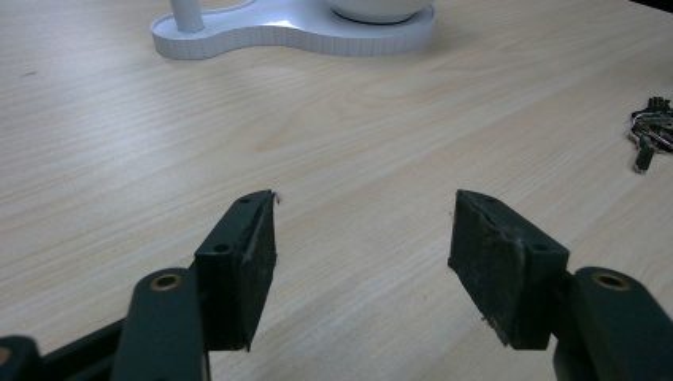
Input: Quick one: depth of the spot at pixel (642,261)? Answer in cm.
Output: ~15.2 cm
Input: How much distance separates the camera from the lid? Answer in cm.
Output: No lid in view
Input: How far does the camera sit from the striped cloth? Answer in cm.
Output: Can't see any striped cloth
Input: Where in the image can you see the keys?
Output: (653,132)
